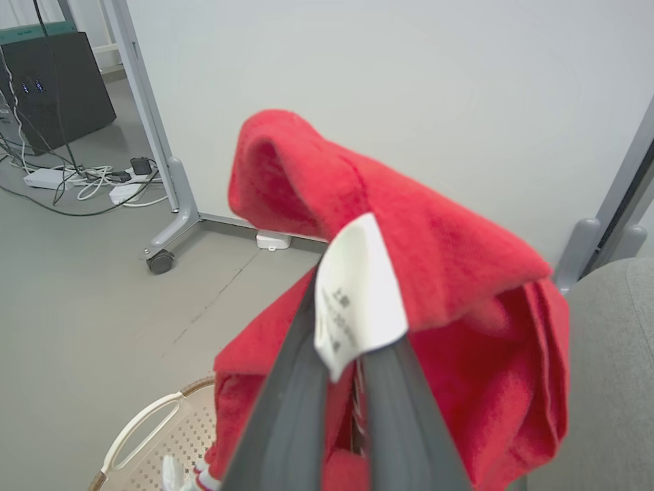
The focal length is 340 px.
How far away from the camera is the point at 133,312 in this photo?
2.560 ft

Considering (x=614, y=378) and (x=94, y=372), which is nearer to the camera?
(x=614, y=378)

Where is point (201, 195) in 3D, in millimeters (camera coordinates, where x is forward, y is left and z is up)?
(920, 340, 137)

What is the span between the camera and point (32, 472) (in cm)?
52.0

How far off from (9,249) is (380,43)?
3.839ft

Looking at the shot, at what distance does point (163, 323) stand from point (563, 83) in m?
0.886

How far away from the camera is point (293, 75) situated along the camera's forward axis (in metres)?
0.632

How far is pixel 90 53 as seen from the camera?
163.2 centimetres

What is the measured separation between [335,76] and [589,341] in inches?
22.17

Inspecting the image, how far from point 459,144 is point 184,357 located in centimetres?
67.4

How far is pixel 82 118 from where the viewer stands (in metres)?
1.688

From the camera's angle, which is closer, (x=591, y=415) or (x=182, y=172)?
(x=591, y=415)

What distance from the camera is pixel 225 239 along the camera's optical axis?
38.99 inches

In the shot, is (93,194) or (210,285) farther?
(93,194)

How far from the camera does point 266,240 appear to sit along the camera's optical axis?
92.9cm

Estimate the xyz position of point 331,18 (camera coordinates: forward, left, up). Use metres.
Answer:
(0.550, -0.007, 0.384)

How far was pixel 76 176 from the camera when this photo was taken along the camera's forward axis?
1.318 metres
